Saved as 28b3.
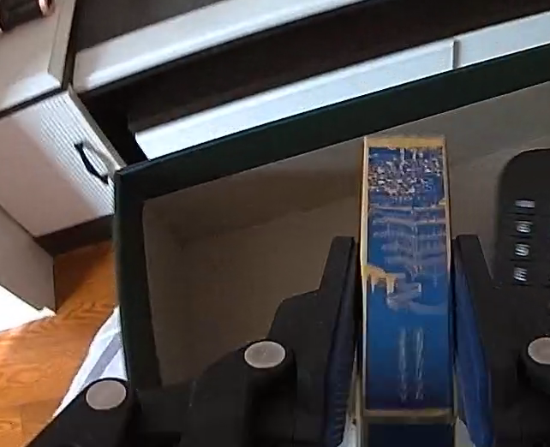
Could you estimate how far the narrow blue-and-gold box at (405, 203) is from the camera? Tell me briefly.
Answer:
Roughly 11.5 cm.
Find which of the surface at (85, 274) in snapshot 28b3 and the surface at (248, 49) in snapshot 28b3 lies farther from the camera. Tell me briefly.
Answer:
The surface at (85, 274) in snapshot 28b3 is more distant.
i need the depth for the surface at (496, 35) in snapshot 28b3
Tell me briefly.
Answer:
Around 83.0 cm.
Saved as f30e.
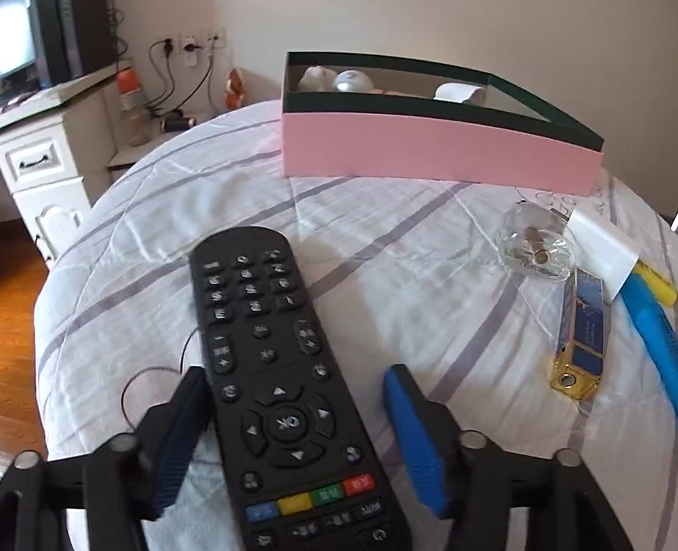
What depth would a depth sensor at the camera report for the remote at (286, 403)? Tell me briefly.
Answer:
Close to 9.8 cm.
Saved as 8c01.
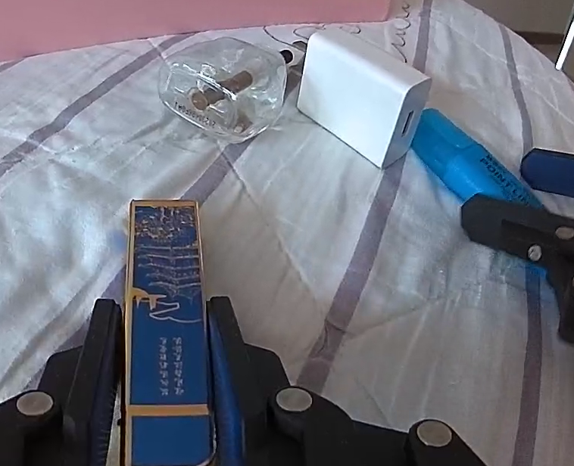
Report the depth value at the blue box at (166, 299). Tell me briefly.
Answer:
11.0 cm, roughly.
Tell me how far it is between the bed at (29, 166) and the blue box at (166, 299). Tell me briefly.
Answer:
8.4 cm
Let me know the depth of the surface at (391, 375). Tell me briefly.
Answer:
The surface at (391, 375) sits about 12.4 cm away.
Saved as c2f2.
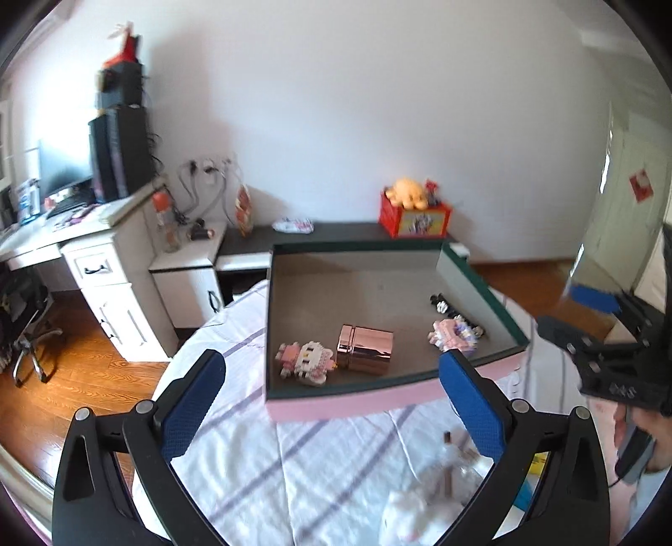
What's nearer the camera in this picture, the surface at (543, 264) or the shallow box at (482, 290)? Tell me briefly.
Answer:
The shallow box at (482, 290), by the look of it.
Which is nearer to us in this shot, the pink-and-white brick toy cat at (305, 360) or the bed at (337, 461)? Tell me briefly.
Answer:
It's the bed.
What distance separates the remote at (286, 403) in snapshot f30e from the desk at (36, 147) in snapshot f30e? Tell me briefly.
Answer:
About 102.8 cm.
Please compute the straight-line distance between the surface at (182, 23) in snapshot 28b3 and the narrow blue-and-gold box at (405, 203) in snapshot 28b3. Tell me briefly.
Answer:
Straight line: 77.7 cm.
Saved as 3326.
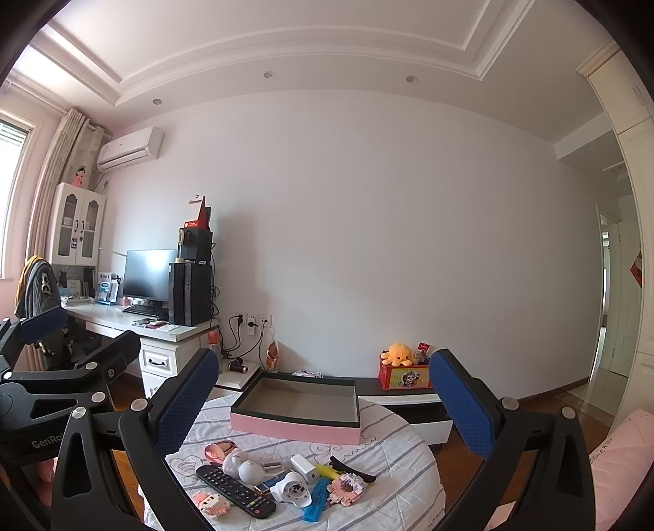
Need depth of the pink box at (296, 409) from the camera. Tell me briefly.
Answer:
Close to 59.3 cm.
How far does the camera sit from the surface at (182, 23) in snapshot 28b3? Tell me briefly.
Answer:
Approximately 80.2 cm.
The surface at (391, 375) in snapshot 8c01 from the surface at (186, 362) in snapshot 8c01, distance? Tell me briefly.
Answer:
Around 5.8 cm, point to point.
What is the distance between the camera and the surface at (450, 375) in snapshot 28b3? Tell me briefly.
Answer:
Close to 9.5 cm.
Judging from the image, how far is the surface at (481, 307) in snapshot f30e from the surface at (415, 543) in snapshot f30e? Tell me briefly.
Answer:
It's about 10.4 cm.
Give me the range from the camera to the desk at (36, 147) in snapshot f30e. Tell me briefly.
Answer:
Close to 63.1 cm.
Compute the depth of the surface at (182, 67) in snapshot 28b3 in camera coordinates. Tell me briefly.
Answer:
Roughly 85.8 cm from the viewpoint.
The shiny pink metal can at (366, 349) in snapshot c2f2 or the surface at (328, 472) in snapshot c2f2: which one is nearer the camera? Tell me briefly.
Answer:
That's the surface at (328, 472) in snapshot c2f2.
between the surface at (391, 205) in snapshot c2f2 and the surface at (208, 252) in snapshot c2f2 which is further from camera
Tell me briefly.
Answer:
The surface at (391, 205) in snapshot c2f2 lies farther out.
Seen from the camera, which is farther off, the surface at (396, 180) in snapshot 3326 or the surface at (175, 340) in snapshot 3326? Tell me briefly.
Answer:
The surface at (396, 180) in snapshot 3326 lies farther out.
